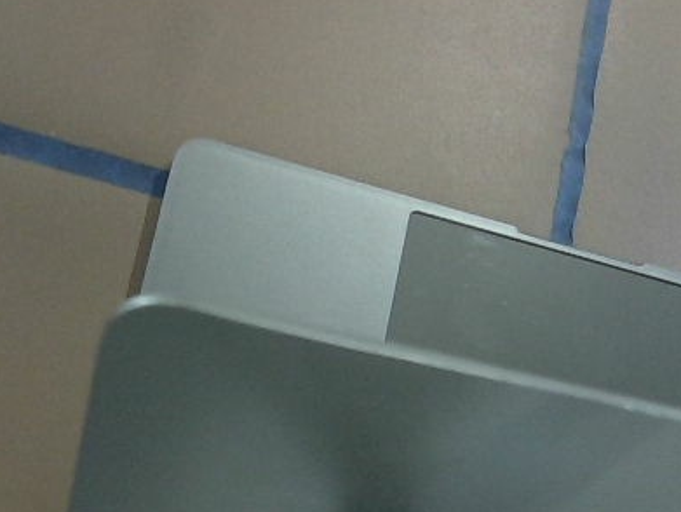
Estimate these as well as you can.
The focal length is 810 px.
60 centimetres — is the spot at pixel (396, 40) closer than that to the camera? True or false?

true

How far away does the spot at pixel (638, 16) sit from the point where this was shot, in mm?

342 millimetres

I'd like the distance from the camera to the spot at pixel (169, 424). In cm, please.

15.5 centimetres

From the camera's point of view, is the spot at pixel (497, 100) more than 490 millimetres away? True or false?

false

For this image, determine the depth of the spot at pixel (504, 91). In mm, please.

320 millimetres

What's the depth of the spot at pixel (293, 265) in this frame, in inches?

10.9 inches

